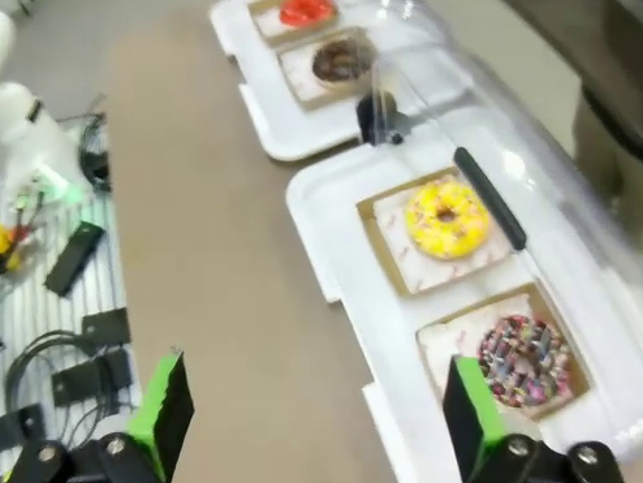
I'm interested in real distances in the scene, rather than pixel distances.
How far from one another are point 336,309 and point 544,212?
272 millimetres

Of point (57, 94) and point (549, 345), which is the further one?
point (57, 94)

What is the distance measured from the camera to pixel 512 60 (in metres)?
1.85

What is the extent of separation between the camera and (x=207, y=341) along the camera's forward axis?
524 millimetres

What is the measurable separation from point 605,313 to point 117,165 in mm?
708

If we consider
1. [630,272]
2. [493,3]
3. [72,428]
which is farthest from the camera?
[493,3]

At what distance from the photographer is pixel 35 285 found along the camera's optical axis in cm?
79.5

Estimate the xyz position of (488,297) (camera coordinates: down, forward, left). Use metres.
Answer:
(0.060, 0.484, -0.180)

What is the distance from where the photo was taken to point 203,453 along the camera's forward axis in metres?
0.46

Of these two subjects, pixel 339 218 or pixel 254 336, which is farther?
pixel 339 218

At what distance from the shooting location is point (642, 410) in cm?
38.7

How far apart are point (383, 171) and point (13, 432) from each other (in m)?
0.72

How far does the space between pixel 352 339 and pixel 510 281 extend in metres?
0.18

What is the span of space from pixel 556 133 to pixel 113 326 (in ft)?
5.33

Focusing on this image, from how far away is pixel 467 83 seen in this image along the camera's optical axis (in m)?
0.59

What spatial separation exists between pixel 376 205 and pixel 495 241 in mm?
144

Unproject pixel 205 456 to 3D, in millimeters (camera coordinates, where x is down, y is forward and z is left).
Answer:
(229, 457, 121)

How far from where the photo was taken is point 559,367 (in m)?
0.40

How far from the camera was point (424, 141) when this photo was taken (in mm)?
594

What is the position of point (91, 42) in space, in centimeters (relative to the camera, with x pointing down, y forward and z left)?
(-125.3, 252.5, 141.8)

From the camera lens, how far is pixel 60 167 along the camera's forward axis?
85.2 centimetres

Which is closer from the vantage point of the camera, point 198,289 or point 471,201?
point 471,201

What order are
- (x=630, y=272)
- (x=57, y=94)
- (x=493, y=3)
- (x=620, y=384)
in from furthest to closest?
(x=57, y=94) > (x=493, y=3) > (x=630, y=272) > (x=620, y=384)
